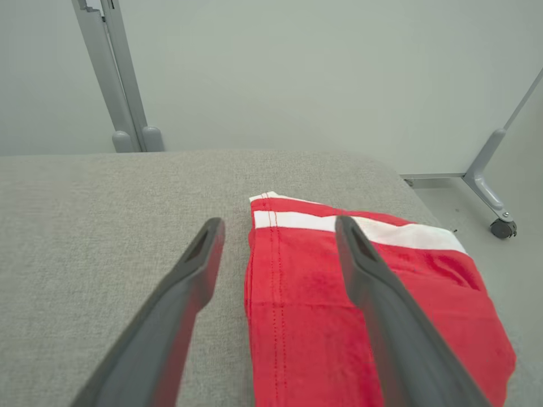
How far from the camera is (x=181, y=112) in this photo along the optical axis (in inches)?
23.37

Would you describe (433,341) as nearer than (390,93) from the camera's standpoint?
Yes

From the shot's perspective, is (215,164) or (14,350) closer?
(14,350)

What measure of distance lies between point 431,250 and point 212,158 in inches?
8.42

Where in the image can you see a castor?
(501,227)

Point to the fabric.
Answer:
[359, 317]

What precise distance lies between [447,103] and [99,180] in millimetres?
727

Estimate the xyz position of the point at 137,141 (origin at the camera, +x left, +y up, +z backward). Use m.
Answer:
(0.303, 0.140, -0.623)

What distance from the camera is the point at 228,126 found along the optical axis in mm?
630

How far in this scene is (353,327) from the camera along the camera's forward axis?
0.14 metres

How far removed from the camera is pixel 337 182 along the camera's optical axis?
291 millimetres

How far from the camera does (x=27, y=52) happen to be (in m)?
0.46

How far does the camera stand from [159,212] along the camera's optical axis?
228 millimetres

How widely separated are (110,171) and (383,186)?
27.5 centimetres

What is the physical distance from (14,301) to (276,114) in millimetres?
553

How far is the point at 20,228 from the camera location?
20.1 centimetres

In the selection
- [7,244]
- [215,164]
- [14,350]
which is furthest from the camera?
[215,164]

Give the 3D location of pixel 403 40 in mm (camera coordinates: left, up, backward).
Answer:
(-257, 319, -537)

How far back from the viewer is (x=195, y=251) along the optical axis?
0.09 meters
